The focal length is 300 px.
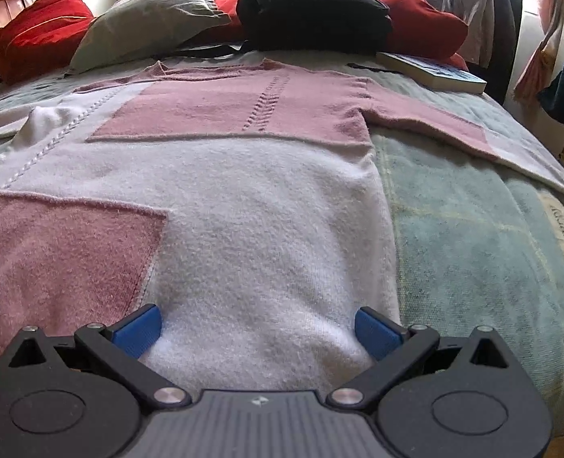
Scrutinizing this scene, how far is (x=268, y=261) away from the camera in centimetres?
16.4

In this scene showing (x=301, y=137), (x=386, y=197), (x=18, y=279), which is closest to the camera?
(x=18, y=279)

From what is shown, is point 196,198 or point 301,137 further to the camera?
point 301,137

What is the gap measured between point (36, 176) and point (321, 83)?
14.11 inches

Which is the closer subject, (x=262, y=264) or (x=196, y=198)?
(x=262, y=264)

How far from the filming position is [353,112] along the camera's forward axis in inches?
11.09

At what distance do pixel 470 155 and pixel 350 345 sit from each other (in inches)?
10.99

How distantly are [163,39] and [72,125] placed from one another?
1.475 feet

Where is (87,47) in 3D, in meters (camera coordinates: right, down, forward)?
(-0.497, -0.489, 0.559)

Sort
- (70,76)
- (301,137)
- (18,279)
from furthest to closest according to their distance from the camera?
(70,76) > (301,137) > (18,279)

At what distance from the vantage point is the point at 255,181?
0.674ft

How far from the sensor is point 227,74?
0.399 metres

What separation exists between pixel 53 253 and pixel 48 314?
0.145ft

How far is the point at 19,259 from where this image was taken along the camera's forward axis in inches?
5.76

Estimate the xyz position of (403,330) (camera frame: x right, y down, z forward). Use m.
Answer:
(0.044, 0.035, 0.097)

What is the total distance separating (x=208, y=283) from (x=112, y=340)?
0.072 meters

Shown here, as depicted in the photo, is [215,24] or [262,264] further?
[215,24]

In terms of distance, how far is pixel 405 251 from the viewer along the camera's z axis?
18.1cm

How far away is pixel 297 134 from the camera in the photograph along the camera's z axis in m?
0.252

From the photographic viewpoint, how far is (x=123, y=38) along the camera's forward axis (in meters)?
0.563

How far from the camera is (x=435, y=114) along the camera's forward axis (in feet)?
1.162

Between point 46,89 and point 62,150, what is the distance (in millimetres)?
485

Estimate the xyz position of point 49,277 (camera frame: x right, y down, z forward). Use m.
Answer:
(-0.140, 0.029, 0.142)
